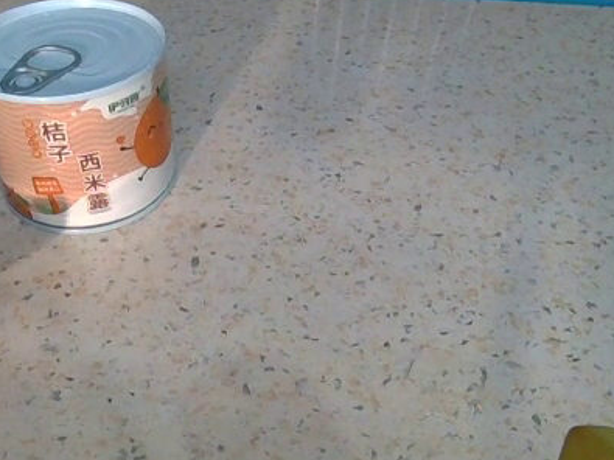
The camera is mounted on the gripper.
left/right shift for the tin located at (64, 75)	Left: 7 centimeters.
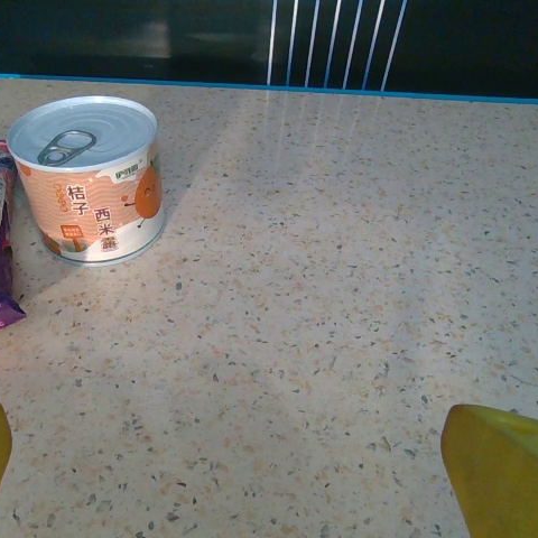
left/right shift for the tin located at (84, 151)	Left: 7 centimeters.
